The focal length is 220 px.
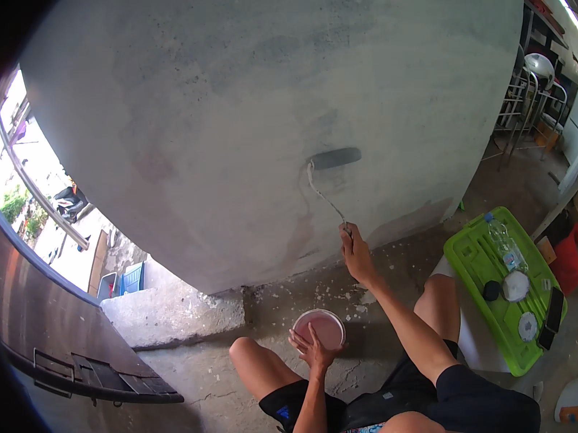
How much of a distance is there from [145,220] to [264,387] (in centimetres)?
53.0

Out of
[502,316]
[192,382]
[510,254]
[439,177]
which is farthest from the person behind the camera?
[192,382]

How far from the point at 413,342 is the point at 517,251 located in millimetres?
483

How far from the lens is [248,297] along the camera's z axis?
92.3 centimetres

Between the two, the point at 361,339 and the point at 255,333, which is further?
the point at 255,333

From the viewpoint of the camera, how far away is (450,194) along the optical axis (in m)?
0.756

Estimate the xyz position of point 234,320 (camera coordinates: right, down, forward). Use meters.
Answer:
(-0.233, 0.414, 0.811)

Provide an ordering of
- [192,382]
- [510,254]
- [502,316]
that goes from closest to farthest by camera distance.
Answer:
1. [502,316]
2. [510,254]
3. [192,382]

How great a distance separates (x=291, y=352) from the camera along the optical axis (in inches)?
29.32

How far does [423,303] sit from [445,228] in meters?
0.613

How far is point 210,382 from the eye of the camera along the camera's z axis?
2.331ft

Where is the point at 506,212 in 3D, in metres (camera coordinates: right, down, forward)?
(0.777, -0.019, 0.519)

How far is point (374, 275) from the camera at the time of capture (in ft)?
1.535

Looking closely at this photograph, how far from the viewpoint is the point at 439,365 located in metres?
0.278

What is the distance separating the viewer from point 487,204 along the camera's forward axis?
93.8cm

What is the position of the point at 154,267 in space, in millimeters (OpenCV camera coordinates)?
(-928, 333, 1286)

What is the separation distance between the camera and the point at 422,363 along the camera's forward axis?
0.311 meters

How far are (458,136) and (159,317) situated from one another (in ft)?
4.665

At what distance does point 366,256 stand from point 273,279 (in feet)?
1.749

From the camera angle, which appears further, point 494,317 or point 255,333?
point 255,333

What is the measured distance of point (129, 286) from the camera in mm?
1279

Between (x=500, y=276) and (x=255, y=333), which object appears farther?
(x=255, y=333)

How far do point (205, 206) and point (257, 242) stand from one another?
21.3 cm
